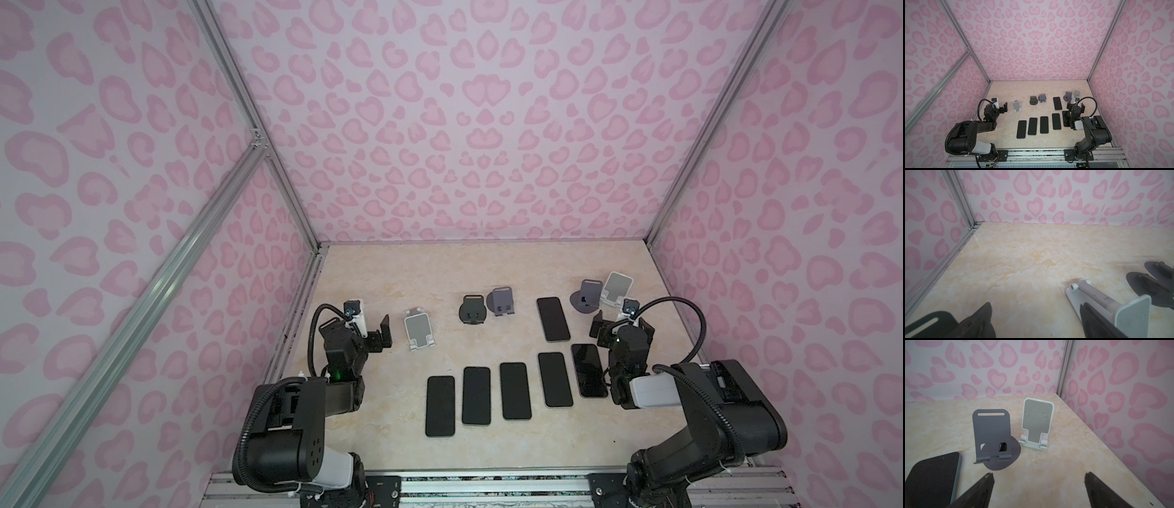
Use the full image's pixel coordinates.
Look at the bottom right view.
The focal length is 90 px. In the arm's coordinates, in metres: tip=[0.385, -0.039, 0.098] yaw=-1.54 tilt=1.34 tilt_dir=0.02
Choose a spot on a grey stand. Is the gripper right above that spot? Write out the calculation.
Grey stand: at (992, 433)
Spot straight below the gripper: (1034, 503)
Gap right in the picture ≈ -0.076 m
Gap up in the picture ≈ 0.074 m
Picture right, in the arm's axes = (cos(yaw), sin(yaw)) = (cos(-1.54), sin(-1.54)) = (0.031, -1.000)
Picture up, in the arm's axes = (-sin(yaw), cos(yaw)) = (1.000, 0.031)
Move = gap right * picture right + gap up * picture up = -0.076 * (0.031, -1.000) + 0.074 * (1.000, 0.031) = (0.072, 0.078) m
Target = tip + move = (0.385, -0.039) + (0.072, 0.078) = (0.457, 0.039) m
Distance to move = sqrt(0.072^2 + 0.078^2) = 0.106 m
Lined up (within 0.02 m)? 0.106 >= 0.02, so no
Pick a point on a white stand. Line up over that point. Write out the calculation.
White stand: at (1037, 421)
Spot straight below the gripper: (1034, 503)
Gap right in the picture ≈ 0.002 m
Gap up in the picture ≈ 0.122 m
Picture right, in the arm's axes = (cos(yaw), sin(yaw)) = (cos(-1.54), sin(-1.54)) = (0.031, -1.000)
Picture up, in the arm's axes = (-sin(yaw), cos(yaw)) = (1.000, 0.031)
Move = gap right * picture right + gap up * picture up = 0.002 * (0.031, -1.000) + 0.122 * (1.000, 0.031) = (0.122, 0.002) m
Target = tip + move = (0.385, -0.039) + (0.122, 0.002) = (0.507, -0.037) m
Distance to move = sqrt(0.122^2 + 0.002^2) = 0.122 m
Lined up already (within 0.02 m)? 0.122 >= 0.02, so no
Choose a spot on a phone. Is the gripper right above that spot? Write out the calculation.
Phone: at (932, 475)
Spot straight below the gripper: (1034, 503)
Gap right in the picture ≈ -0.176 m
Gap up in the picture ≈ 0.033 m
Picture right, in the arm's axes = (cos(yaw), sin(yaw)) = (cos(-1.54), sin(-1.54)) = (0.031, -1.000)
Picture up, in the arm's axes = (-sin(yaw), cos(yaw)) = (1.000, 0.031)
Move = gap right * picture right + gap up * picture up = -0.176 * (0.031, -1.000) + 0.033 * (1.000, 0.031) = (0.028, 0.177) m
Target = tip + move = (0.385, -0.039) + (0.028, 0.177) = (0.413, 0.138) m
Distance to move = sqrt(0.028^2 + 0.177^2) = 0.179 m
Lined up (within 0.02 m)? 0.179 >= 0.02, so no
